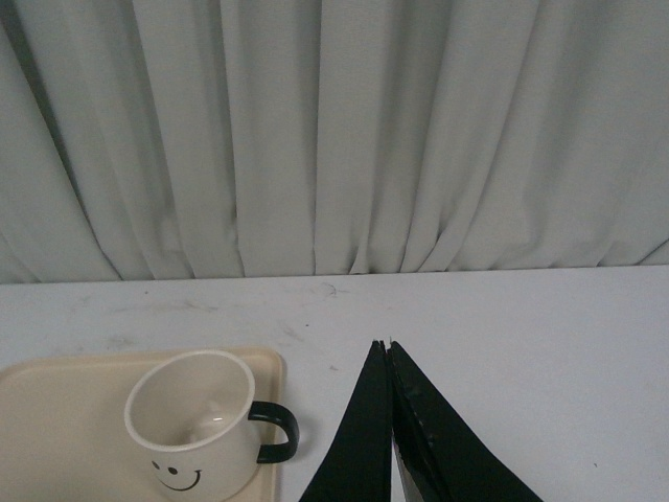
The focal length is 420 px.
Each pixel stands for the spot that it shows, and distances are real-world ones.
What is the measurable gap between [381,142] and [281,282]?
244 mm

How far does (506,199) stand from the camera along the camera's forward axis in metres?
0.531

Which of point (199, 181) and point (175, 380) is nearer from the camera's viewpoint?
point (175, 380)

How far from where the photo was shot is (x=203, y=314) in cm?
53.9

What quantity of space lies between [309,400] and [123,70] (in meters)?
0.385

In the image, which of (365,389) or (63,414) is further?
(63,414)

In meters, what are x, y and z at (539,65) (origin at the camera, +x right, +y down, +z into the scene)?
(0.215, -0.201, 0.434)

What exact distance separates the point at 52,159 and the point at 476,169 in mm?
494

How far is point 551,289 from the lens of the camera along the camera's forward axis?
583 mm

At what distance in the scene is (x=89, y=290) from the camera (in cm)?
58.6

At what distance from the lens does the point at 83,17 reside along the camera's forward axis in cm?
38.2

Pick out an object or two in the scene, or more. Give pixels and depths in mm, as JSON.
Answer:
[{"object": "mug", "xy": [199, 424], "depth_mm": 391}, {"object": "plate", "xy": [53, 418], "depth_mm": 404}]

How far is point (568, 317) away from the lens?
1.743 ft

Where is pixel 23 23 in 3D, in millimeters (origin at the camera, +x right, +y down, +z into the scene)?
(-310, -231, 411)

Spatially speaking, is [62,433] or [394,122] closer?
[62,433]

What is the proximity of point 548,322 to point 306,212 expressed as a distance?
33.6 cm

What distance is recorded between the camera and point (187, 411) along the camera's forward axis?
37.6 cm

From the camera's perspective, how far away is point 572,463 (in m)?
0.366
